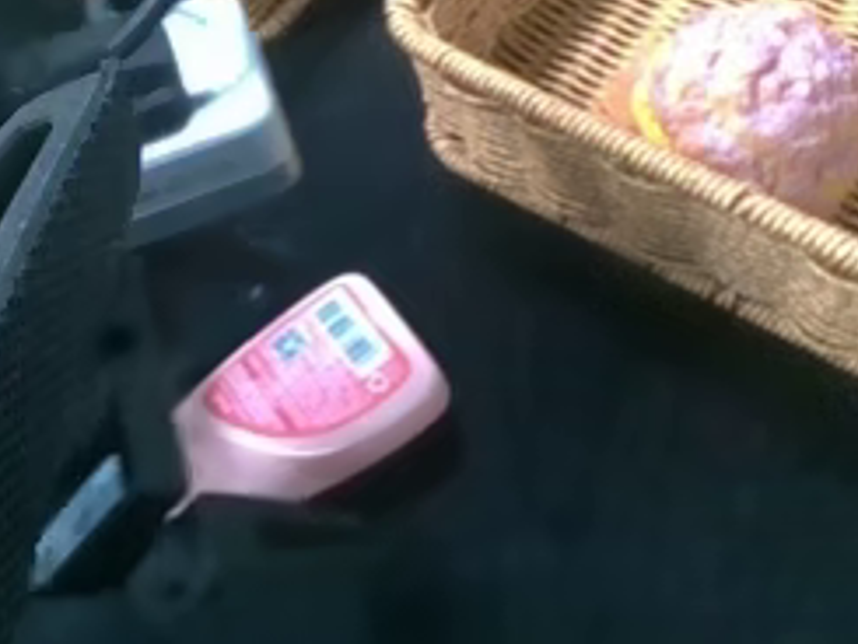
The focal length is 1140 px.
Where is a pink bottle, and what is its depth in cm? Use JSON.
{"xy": [327, 390], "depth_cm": 33.0}
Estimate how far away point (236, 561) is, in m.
0.34
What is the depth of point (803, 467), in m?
0.32
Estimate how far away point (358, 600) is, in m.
0.32
